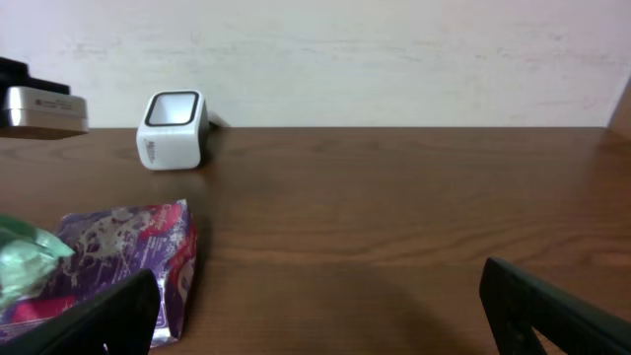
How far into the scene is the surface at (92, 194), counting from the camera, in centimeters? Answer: around 42.7 centimeters
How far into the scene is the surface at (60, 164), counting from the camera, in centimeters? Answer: around 50.0 centimeters
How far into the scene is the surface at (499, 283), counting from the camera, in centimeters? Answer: around 8.6 centimeters
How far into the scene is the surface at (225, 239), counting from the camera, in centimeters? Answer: around 35.1 centimeters
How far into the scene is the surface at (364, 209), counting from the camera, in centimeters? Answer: around 39.3 centimeters
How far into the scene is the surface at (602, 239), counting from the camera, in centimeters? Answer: around 34.3 centimeters
